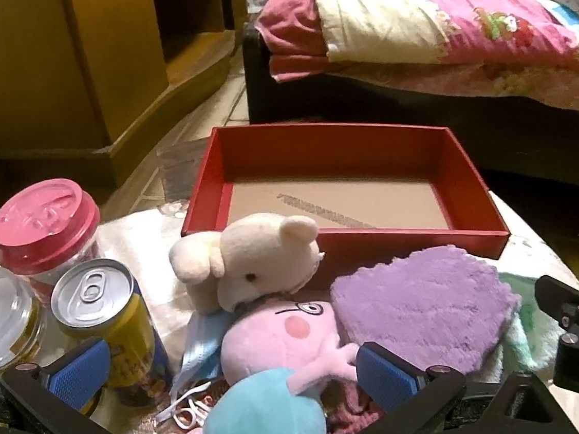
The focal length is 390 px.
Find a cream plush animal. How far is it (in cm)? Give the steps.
Pixel: (250, 259)
Opposite edges: (182, 281), (315, 239)
Size in pixels = sqrt((315 - 182)^2 + (281 - 239)^2) = 139 px
Physical size: about 9.0 cm
Distance from the camera = focal length * physical size / size in pixels = 390 * 9.0 / 139 = 25.3 cm
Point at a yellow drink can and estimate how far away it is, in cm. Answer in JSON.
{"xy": [112, 321], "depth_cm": 20.5}
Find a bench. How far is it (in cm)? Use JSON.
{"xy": [134, 239], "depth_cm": 40.7}
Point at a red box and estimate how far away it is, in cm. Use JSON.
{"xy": [340, 239], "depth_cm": 29.7}
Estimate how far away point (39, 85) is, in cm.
72.5
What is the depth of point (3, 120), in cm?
82.3
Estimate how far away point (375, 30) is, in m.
0.459
